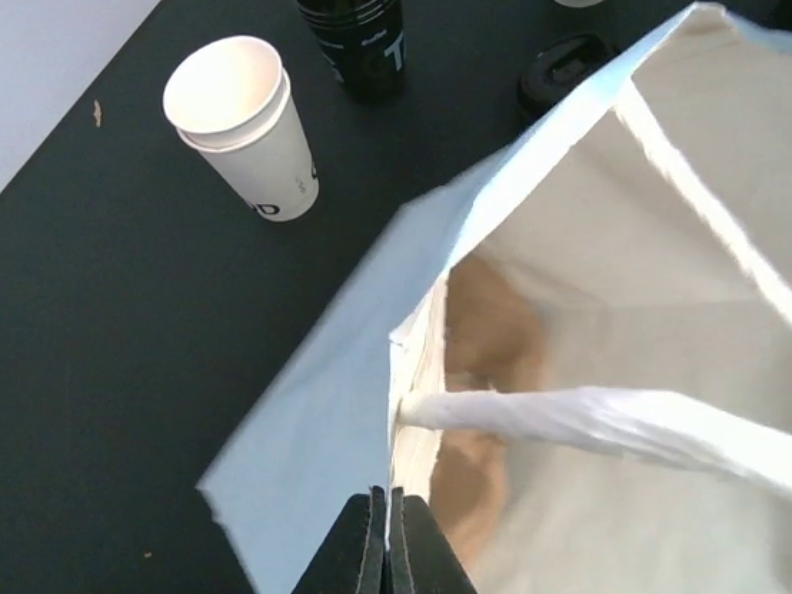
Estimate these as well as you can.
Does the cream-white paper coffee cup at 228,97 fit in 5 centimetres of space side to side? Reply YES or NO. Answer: NO
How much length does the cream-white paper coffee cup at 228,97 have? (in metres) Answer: around 0.13 metres
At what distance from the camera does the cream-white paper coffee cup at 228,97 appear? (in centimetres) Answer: Somewhere near 42 centimetres.
